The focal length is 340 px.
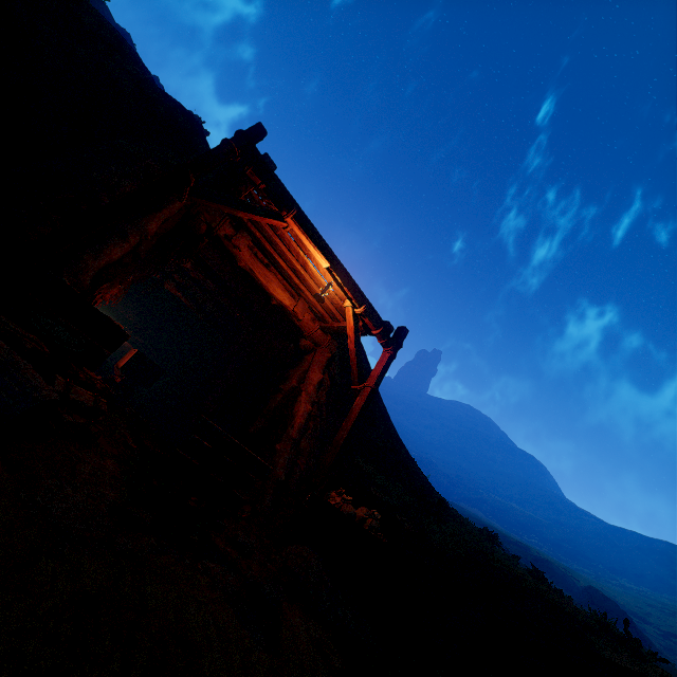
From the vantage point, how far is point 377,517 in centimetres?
542

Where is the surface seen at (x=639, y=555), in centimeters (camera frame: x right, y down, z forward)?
(7085, 5117, 7969)

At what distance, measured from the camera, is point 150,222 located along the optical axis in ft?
19.5

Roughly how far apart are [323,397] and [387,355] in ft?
7.12

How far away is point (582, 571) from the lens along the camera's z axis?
68125mm

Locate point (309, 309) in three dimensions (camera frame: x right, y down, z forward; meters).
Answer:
(-0.77, -0.77, 8.98)

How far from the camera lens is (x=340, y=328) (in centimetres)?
835

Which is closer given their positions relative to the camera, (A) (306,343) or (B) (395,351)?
(B) (395,351)

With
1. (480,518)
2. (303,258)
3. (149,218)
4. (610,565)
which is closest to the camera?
(149,218)

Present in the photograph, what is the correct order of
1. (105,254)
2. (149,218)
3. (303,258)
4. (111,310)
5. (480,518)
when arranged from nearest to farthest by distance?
(105,254) < (149,218) < (303,258) < (111,310) < (480,518)

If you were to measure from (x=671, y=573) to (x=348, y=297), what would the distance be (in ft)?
371

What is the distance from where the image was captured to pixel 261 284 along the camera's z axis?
26.0ft

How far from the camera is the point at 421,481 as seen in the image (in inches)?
444

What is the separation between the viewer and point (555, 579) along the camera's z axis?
142 feet

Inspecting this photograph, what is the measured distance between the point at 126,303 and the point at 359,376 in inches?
647

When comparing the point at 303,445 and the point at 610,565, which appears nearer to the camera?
the point at 303,445

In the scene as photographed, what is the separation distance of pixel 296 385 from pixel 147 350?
16.0 m

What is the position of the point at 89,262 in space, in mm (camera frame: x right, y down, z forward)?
(-3616, -1098, 4914)

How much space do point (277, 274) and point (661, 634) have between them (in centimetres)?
6715

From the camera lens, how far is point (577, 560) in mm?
73625

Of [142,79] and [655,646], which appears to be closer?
[142,79]

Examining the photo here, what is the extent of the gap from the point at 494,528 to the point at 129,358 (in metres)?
69.1

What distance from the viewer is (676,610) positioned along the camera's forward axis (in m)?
56.2
